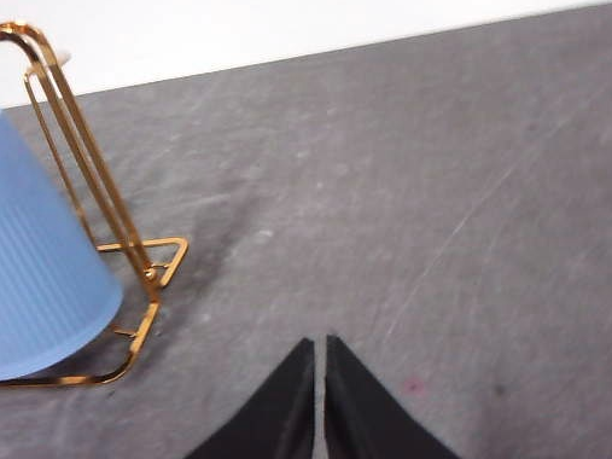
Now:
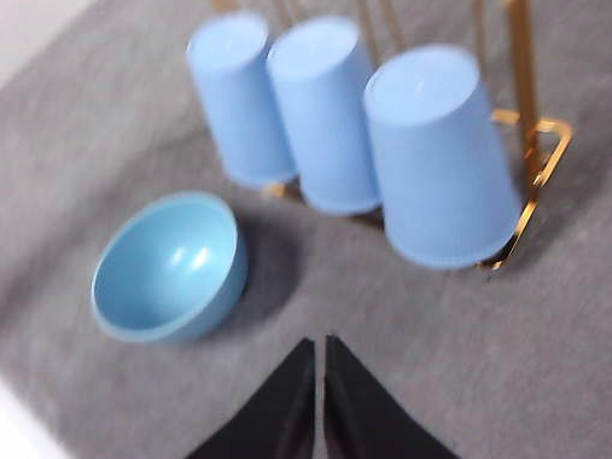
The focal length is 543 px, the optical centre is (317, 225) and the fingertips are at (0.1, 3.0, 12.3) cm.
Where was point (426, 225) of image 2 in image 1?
out of view
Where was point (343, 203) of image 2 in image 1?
out of view
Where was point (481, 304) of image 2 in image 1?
[101, 424]
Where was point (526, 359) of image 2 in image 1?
out of view
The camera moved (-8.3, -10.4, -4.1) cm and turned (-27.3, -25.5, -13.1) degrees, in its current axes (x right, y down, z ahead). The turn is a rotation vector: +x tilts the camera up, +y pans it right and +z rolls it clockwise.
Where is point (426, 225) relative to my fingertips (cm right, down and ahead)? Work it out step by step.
In image 1: out of view, so can't triangulate
Depth by eye ~ 30.2 cm
Right of the camera = (x - centre x) * depth / focal length = (426 - 317) * 30.2 / 543 = 6.1 cm
Down from the camera = (y - centre y) * depth / focal length = (225 - 225) * 30.2 / 543 = 0.0 cm
From the fingertips = (right, down, depth) - fingertips = (6.1, 0.0, 30.2) - (0.1, 3.0, 12.3) = (6.0, -3.0, 17.9) cm
Between the fingers? no
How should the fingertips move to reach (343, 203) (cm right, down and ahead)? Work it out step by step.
In image 1: out of view, so can't triangulate
Depth by eye ~ 37.0 cm
Right of the camera = (x - centre x) * depth / focal length = (343 - 317) * 37.0 / 543 = 1.8 cm
Down from the camera = (y - centre y) * depth / focal length = (203 - 225) * 37.0 / 543 = -1.5 cm
From the fingertips = (right, down, depth) - fingertips = (1.8, -1.5, 37.0) - (0.1, 3.0, 12.3) = (1.7, -4.5, 24.7) cm
Between the fingers? no
